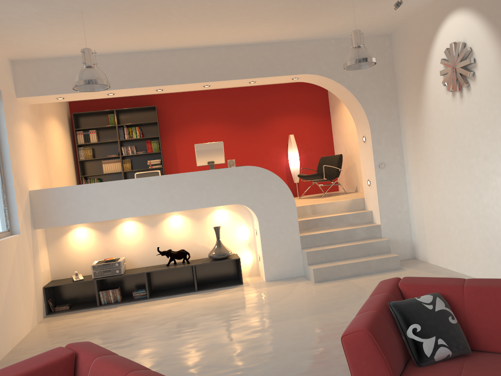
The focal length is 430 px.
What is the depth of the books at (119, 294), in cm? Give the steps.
Opposite edges: (118, 287), (120, 301)
Actual size ≈ 21.4 cm
Apparent size = sqrt((120 - 118)^2 + (301 - 287)^2) = 14 px
Depth = focal length * actual size / apparent size = 430 * 21.4 / 14 = 657.3 cm
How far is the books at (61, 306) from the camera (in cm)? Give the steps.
Opposite edges: (54, 308), (70, 306)
Actual size ≈ 22.4 cm
Apparent size = sqrt((70 - 54)^2 + (308 - 306)^2) = 16 px
Depth = focal length * actual size / apparent size = 430 * 22.4 / 16 = 602.0 cm
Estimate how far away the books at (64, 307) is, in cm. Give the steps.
Opposite edges: (55, 308), (70, 306)
Actual size ≈ 22.3 cm
Apparent size = sqrt((70 - 55)^2 + (308 - 306)^2) = 15 px
Depth = focal length * actual size / apparent size = 430 * 22.3 / 15 = 639.3 cm
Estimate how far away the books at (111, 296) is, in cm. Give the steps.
Opposite edges: (110, 289), (112, 303)
Actual size ≈ 19.9 cm
Apparent size = sqrt((112 - 110)^2 + (303 - 289)^2) = 14 px
Depth = focal length * actual size / apparent size = 430 * 19.9 / 14 = 611.2 cm
